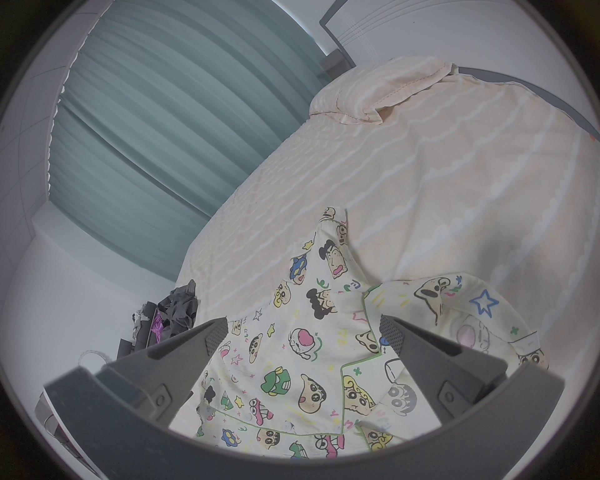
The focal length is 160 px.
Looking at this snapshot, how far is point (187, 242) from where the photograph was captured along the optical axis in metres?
1.727

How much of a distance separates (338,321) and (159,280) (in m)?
2.905

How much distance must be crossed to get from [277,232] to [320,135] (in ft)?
1.439

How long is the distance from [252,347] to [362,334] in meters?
0.213

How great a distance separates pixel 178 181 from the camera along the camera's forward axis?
1224 millimetres

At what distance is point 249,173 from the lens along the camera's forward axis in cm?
133.5

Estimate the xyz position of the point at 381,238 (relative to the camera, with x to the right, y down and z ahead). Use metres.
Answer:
(0.111, -0.002, 0.207)

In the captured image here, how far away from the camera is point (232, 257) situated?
1.689 feet

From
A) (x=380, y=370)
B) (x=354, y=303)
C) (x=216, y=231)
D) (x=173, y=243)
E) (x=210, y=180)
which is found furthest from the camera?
(x=173, y=243)

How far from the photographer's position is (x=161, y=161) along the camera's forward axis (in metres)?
1.055

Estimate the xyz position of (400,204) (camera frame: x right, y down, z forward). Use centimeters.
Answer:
(14.5, -5.1, 20.8)

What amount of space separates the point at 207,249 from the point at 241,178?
0.812 metres

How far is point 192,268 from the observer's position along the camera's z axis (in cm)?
85.6

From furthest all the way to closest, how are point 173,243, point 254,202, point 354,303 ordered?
1. point 173,243
2. point 254,202
3. point 354,303

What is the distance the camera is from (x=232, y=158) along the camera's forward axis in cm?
121.4

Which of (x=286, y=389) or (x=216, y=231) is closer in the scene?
(x=286, y=389)

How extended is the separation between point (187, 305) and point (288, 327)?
19.72 inches

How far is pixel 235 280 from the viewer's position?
42.7cm

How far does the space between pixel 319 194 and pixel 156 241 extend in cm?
225.0

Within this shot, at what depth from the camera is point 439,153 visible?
0.190 metres

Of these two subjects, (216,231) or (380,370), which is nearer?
(380,370)

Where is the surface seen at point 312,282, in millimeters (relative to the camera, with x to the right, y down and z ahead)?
(19, 61, 228)

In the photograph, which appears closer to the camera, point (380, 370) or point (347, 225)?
point (380, 370)
